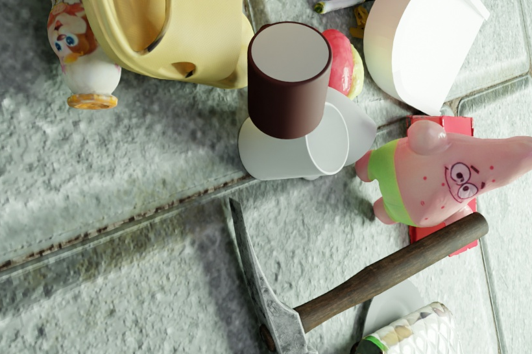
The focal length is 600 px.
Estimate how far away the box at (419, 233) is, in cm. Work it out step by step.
Endpoints: (449, 116), (452, 255)
Actual span ~ 24.2 cm
Apparent span = sqrt((452 - 449)**2 + (255 - 116)**2) = 139 px
Depth = focal length * actual span / apparent span = 600 * 24.2 / 139 = 104.5 cm
